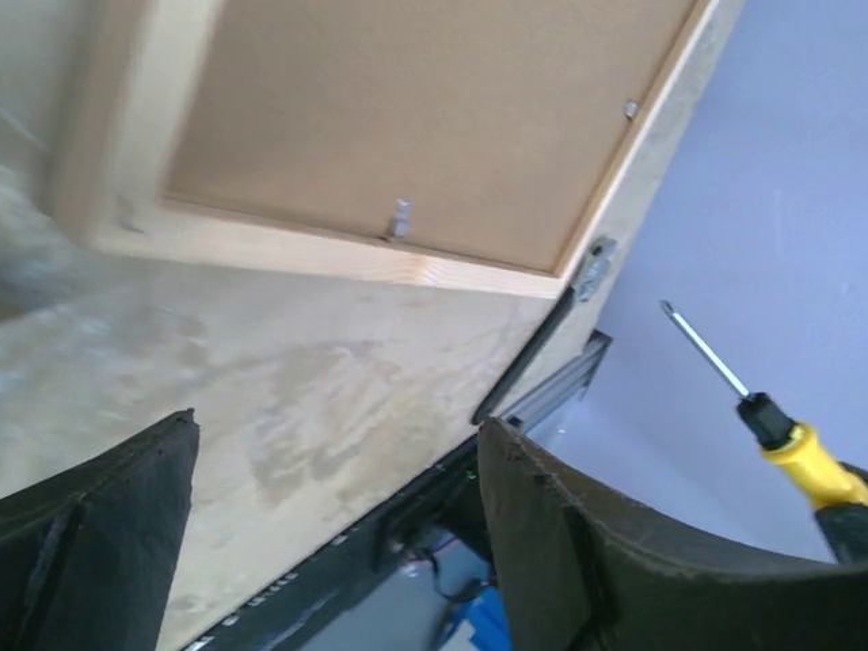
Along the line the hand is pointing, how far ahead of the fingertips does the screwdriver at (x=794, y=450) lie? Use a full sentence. The axial distance from the jaws to the screwdriver at (x=794, y=450) is 2.1 cm.
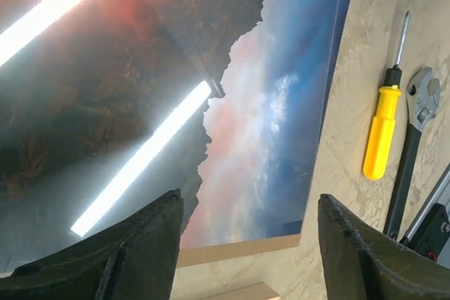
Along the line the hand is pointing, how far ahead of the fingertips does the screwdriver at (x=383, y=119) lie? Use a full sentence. The axial distance from the jaws to the screwdriver at (x=383, y=119) is 14.3 cm.
